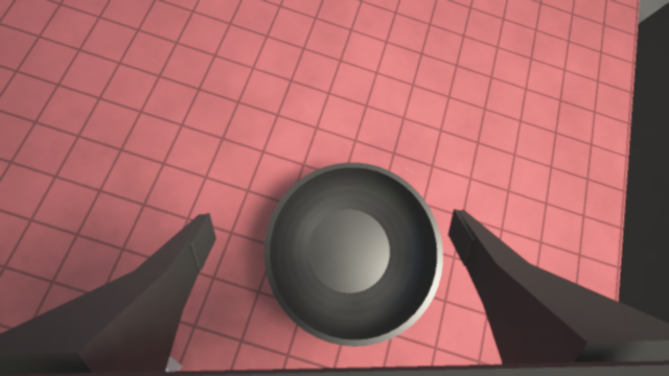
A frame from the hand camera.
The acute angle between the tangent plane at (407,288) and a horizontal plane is 44 deg.
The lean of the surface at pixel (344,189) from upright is 53 deg.
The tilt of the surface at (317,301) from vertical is 56 deg.
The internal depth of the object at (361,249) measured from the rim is 32 millimetres.
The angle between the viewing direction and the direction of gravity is 14 deg.
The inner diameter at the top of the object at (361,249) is 120 millimetres.
